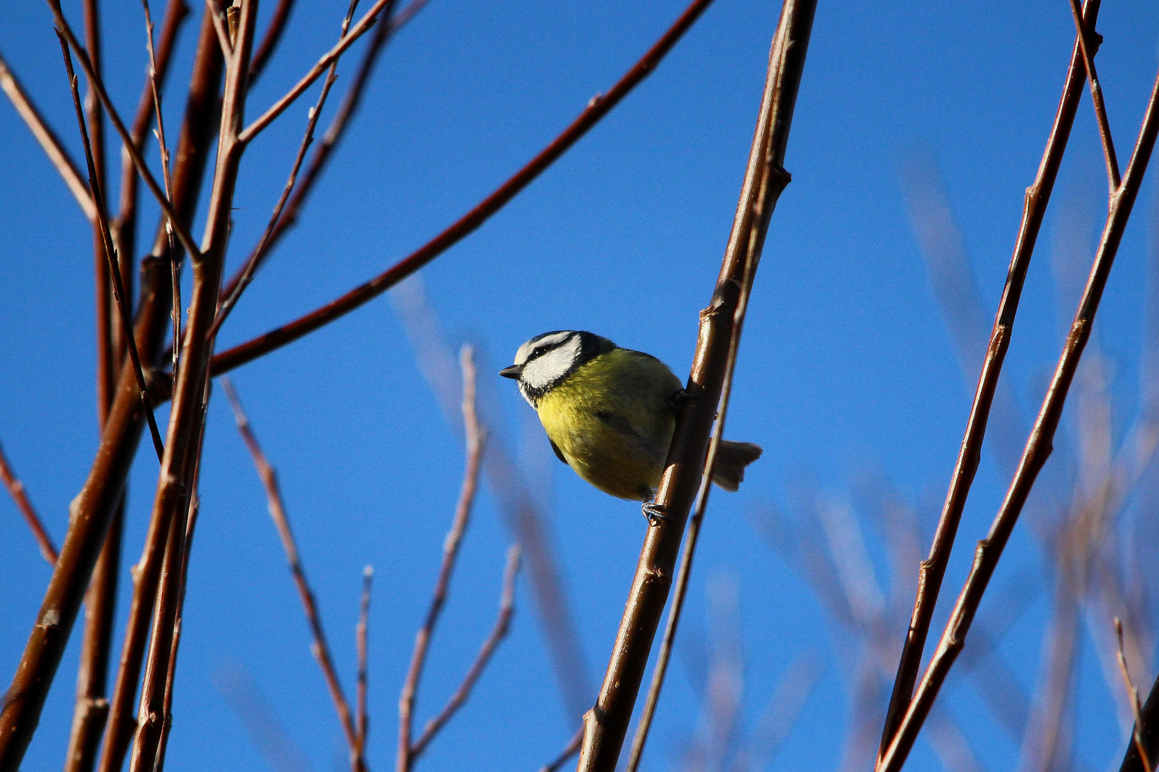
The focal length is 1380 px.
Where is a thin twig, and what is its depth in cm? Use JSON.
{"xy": [112, 257], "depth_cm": 47.5}
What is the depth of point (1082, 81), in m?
0.512
